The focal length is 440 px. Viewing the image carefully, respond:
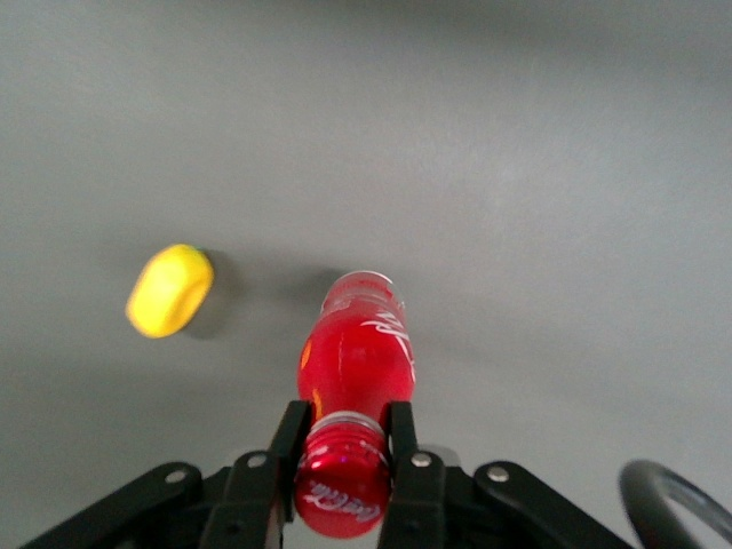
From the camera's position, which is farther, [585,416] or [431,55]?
[585,416]

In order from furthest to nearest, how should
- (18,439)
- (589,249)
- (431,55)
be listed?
(18,439)
(589,249)
(431,55)

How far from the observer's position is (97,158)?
0.362m

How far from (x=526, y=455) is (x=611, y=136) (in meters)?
0.286

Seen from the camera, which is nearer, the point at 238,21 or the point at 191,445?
the point at 238,21

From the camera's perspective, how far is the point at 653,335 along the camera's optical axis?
0.376 m

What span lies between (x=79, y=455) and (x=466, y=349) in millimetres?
382

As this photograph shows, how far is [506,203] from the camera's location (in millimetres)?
358

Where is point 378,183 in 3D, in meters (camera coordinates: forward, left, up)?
(0.358, -0.005, 0.074)

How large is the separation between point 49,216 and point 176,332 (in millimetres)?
145

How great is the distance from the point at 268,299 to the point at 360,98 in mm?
182

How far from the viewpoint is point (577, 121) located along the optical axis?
1.126 ft

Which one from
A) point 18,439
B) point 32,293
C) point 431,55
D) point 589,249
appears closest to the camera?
point 431,55

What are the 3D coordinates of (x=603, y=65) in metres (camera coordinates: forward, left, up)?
(0.334, -0.178, 0.161)

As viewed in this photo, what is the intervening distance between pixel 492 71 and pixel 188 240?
0.282 metres

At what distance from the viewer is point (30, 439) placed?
0.419m

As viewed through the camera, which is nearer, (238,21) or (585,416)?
(238,21)

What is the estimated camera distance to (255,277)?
37.7 cm

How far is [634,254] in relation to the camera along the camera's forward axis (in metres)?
0.362

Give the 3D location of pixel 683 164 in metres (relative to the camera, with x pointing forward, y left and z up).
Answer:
(0.347, -0.248, 0.088)

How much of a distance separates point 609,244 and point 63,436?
20.68 inches

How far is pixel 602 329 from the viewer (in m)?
0.376

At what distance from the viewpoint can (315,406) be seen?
0.472ft
